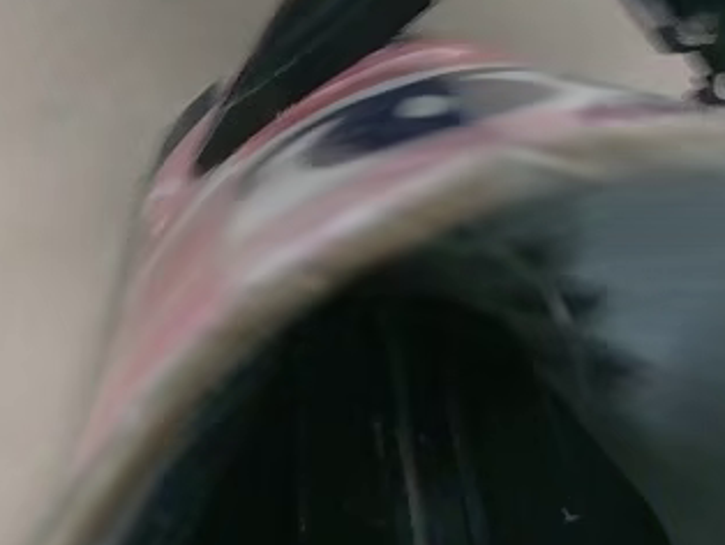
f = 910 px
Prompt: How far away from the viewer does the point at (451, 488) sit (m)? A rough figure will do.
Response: 0.06

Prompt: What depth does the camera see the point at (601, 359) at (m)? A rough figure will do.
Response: 0.09

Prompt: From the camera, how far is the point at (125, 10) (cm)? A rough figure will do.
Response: 17

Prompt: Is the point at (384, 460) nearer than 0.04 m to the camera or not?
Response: no

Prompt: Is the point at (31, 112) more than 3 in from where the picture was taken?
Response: yes

